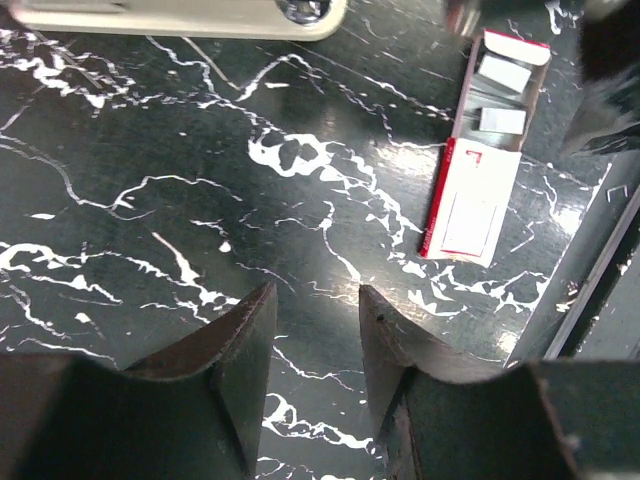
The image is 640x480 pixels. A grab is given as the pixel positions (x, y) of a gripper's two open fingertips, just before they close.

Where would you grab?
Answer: [[428, 144], [527, 169]]

